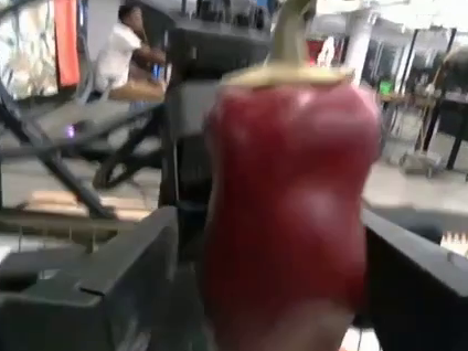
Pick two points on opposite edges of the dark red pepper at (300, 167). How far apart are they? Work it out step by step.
Actual span ≈ 3.5 cm
Edge pixels: (212, 164), (368, 171)
Apparent span = √((368 - 212)² + (171 - 164)²) = 156 px
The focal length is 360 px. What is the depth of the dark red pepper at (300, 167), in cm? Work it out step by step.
Depth = focal length × actual span / apparent span = 360 × 3.5 / 156 = 8.1 cm
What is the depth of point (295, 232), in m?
0.08
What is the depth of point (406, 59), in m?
4.48
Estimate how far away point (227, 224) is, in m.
0.08
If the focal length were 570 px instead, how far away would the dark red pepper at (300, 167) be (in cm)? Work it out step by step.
Depth = focal length × actual span / apparent span = 570 × 3.5 / 156 = 12.8 cm
